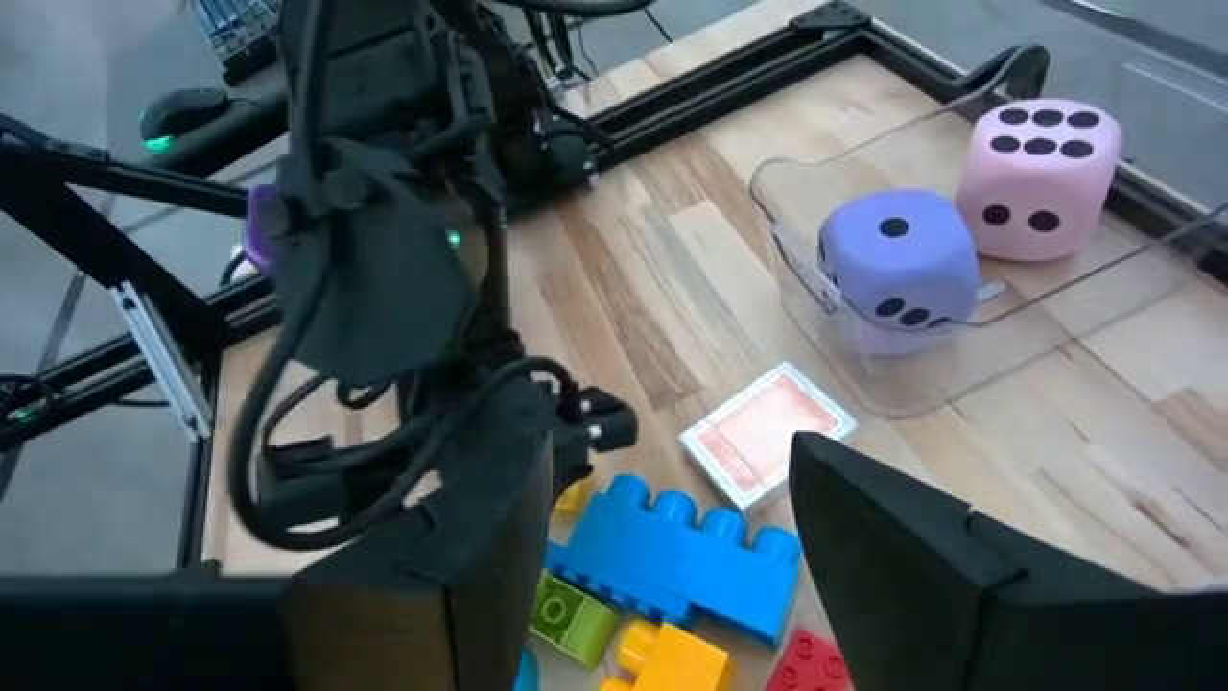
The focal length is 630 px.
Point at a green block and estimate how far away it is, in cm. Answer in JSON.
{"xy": [572, 624], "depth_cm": 34.9}
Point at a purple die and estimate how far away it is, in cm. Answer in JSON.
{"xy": [897, 250], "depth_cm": 36.7}
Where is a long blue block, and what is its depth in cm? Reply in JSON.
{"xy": [666, 567], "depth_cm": 34.8}
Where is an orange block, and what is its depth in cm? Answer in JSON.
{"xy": [672, 661], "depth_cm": 31.8}
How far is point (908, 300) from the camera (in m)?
0.371
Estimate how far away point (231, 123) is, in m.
0.809
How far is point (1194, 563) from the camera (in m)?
0.309
